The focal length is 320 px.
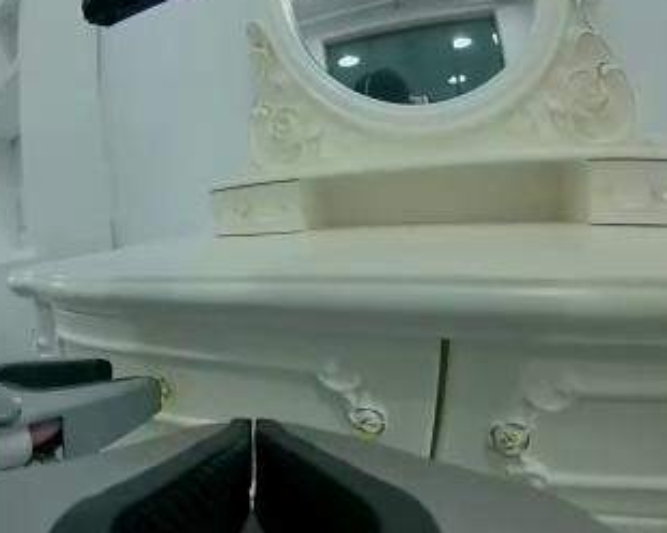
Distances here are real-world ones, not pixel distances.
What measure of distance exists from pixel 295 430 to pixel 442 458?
0.137 m

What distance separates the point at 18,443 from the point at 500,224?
540mm

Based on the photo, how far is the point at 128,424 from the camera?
0.510ft

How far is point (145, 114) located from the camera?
68.0cm

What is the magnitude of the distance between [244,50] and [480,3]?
45.7 cm

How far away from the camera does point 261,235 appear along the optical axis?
1.584ft

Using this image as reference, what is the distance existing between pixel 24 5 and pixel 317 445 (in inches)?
43.41

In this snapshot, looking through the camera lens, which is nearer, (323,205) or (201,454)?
(201,454)

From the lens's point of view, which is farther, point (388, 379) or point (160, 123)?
point (160, 123)

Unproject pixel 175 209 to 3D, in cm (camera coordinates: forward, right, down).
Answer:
(70.8, -37.6, -14.0)

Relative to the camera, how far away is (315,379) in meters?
0.200

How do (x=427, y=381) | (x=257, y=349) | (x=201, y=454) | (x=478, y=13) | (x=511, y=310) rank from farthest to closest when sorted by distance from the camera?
(x=478, y=13) → (x=257, y=349) → (x=427, y=381) → (x=511, y=310) → (x=201, y=454)

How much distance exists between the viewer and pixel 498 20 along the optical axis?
464 mm

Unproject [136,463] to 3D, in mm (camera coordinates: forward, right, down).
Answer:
(66, -48, 52)

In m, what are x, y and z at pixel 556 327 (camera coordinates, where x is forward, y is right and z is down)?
(0.144, 0.106, 0.028)

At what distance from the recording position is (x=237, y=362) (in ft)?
0.691

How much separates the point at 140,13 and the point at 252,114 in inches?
20.06

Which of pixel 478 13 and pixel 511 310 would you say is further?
pixel 478 13

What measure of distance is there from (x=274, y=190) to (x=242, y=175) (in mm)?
189

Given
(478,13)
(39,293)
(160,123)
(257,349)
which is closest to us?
(257,349)

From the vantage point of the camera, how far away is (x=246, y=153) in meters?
0.623

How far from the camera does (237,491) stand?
8.9cm

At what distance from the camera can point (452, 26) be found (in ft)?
1.600
